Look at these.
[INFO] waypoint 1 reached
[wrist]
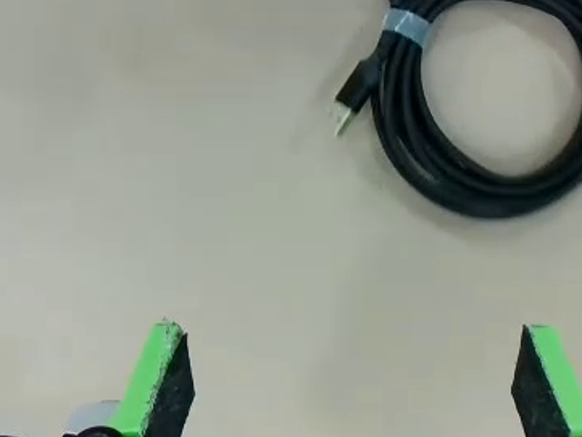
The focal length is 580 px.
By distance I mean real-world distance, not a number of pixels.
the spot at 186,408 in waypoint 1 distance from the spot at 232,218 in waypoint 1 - 15.3 cm
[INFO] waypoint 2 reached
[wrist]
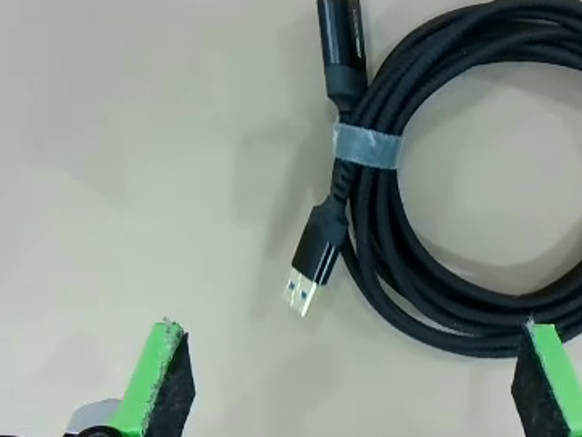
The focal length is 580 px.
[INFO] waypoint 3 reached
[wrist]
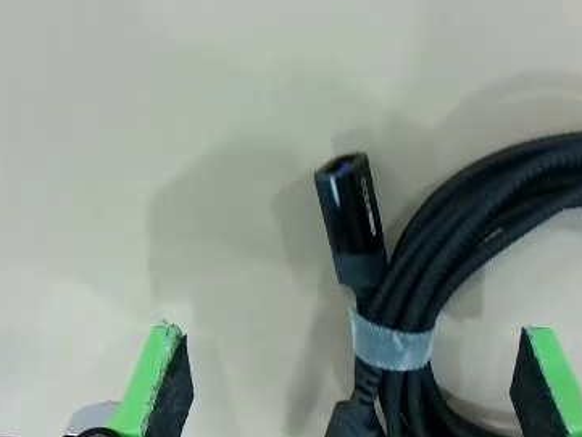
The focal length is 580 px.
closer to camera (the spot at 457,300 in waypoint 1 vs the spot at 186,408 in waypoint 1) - the spot at 186,408 in waypoint 1
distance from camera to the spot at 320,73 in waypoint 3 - 14.2 cm
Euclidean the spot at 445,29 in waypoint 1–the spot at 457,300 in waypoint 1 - 13.1 cm
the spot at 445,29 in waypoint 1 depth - 25.9 cm
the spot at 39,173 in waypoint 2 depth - 19.9 cm
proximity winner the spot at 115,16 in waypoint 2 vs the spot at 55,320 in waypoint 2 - the spot at 115,16 in waypoint 2
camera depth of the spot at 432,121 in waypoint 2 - 18.9 cm
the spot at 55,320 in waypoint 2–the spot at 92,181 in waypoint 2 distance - 5.9 cm
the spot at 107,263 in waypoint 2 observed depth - 20.7 cm
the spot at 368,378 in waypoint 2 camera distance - 21.5 cm
